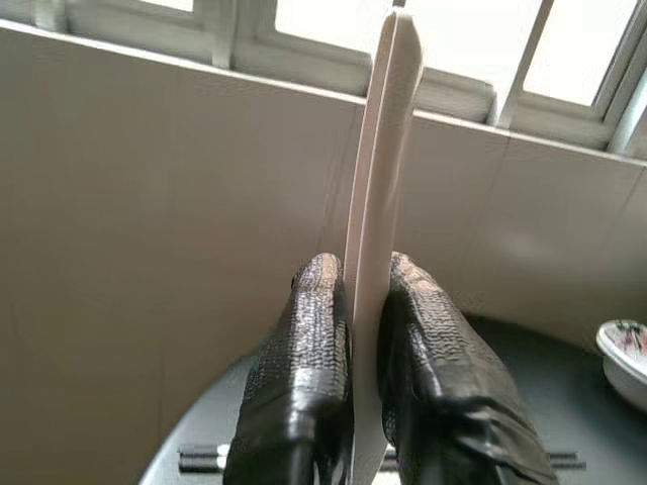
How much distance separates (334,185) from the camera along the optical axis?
494 mm

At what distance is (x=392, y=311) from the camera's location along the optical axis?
0.242 ft

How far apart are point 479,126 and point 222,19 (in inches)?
13.15

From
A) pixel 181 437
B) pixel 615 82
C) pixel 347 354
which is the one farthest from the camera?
pixel 615 82

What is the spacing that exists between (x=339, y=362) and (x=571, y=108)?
654mm

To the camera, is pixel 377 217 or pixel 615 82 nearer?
pixel 377 217

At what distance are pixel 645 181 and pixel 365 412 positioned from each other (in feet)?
2.074

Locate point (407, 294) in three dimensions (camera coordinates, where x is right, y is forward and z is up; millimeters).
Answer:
(15, 73, -10)

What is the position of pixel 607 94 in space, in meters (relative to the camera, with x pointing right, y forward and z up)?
(0.400, 0.576, 0.202)

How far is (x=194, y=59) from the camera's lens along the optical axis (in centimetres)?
49.6

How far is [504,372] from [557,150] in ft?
1.760

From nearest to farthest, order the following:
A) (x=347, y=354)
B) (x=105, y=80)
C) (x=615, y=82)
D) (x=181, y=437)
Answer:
(x=347, y=354) → (x=181, y=437) → (x=105, y=80) → (x=615, y=82)

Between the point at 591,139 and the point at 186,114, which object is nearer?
the point at 186,114

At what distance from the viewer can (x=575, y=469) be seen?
1.186ft

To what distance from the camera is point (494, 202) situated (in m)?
0.528

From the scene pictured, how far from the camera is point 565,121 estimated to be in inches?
22.84

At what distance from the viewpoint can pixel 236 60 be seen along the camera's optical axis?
496mm

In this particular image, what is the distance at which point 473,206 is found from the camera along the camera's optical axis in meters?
0.526

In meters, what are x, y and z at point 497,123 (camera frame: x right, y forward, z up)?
(0.232, 0.543, 0.152)

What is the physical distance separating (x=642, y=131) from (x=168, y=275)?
2.220ft

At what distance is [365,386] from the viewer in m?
0.079

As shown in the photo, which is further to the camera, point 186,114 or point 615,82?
point 615,82

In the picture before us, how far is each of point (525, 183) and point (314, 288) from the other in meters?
0.524
